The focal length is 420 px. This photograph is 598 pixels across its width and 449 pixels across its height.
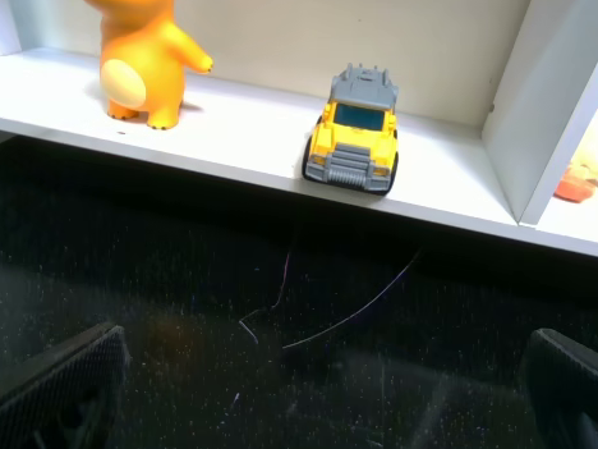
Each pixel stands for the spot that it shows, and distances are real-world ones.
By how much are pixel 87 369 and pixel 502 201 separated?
0.308m

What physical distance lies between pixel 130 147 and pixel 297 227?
0.563 ft

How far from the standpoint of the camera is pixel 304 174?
0.282m

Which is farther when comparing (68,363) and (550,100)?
(550,100)

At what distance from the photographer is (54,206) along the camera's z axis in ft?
1.307

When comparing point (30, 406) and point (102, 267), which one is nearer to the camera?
point (30, 406)

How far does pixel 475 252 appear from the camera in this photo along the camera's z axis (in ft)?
1.365

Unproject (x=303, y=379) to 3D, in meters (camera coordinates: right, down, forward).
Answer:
(0.003, 0.101, 0.271)

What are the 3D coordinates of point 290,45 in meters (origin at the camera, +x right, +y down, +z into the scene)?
(-0.009, -0.190, 0.440)

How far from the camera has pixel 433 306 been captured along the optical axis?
0.344 meters

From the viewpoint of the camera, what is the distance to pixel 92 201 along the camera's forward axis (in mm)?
414

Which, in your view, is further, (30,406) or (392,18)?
(392,18)

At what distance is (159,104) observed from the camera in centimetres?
33.3

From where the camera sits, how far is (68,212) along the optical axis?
0.393 meters

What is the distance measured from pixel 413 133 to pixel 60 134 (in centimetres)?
31.3

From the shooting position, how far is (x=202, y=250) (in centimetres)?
37.0

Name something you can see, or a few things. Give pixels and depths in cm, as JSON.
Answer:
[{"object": "yellow toy truck", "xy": [357, 131], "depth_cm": 26.8}]
